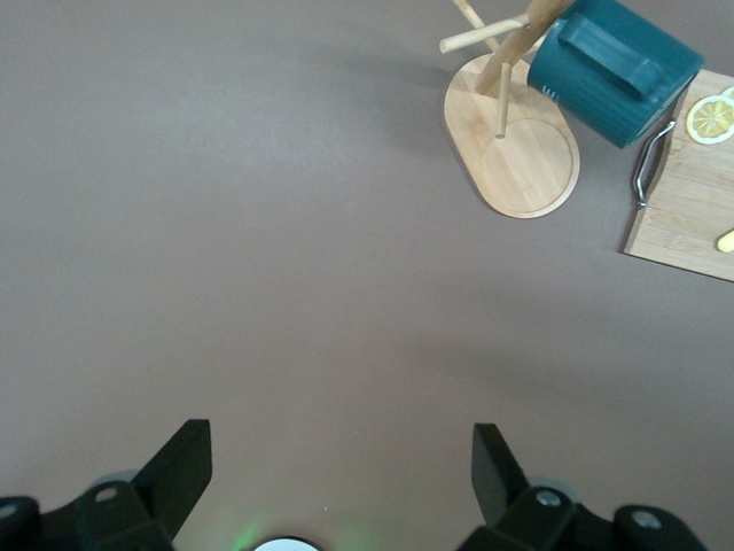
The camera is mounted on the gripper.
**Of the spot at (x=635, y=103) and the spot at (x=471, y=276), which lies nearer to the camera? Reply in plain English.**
The spot at (x=635, y=103) is nearer the lens.

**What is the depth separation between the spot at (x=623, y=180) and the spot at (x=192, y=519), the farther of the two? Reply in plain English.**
That's about 11.6 centimeters.

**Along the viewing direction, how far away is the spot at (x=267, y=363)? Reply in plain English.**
Around 65.4 centimeters.

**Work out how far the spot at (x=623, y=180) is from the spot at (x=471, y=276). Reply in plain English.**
That's roughly 23.6 centimeters.

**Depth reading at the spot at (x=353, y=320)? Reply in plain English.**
Around 63.7 centimeters.

